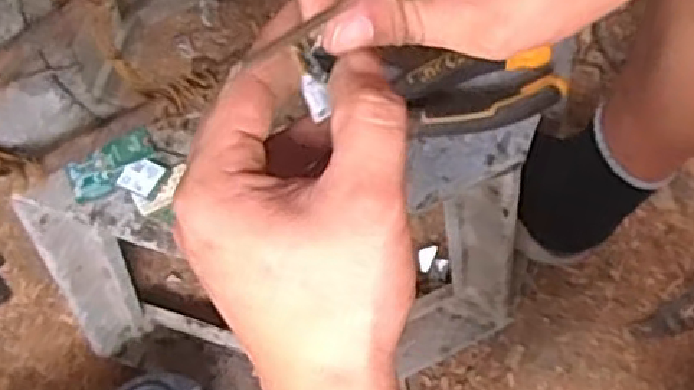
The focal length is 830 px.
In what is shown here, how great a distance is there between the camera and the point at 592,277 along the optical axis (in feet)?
2.666

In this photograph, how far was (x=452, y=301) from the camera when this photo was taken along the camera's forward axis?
0.777 m

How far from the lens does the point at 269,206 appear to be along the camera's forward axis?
0.844 feet

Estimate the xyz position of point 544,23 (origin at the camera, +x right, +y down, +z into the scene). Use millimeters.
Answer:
(63, -54, 267)

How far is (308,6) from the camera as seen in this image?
272mm

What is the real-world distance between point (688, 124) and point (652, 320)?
307mm

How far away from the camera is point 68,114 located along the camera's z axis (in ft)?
1.605

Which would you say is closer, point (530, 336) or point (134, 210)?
point (134, 210)

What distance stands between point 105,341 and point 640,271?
1.686ft

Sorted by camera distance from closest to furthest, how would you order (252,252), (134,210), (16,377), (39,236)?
(252,252) < (134,210) < (39,236) < (16,377)

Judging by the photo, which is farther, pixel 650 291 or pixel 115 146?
pixel 650 291

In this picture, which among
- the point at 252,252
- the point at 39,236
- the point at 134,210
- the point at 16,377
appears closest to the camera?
the point at 252,252

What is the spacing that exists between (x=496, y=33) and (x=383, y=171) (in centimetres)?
5.9

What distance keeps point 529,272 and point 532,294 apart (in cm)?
2.2

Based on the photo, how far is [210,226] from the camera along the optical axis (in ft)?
0.865

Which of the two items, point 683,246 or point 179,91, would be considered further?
point 683,246

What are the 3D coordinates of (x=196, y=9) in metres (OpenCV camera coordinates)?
(-0.161, -0.198, 0.902)

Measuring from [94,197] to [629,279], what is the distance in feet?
1.797

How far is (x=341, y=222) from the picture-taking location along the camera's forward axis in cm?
25.0

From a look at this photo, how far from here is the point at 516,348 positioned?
0.798 m

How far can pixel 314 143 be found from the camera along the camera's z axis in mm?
308

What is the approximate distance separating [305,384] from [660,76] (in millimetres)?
383

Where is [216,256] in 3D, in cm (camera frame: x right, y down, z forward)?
(-4.1, 2.0, 26.4)
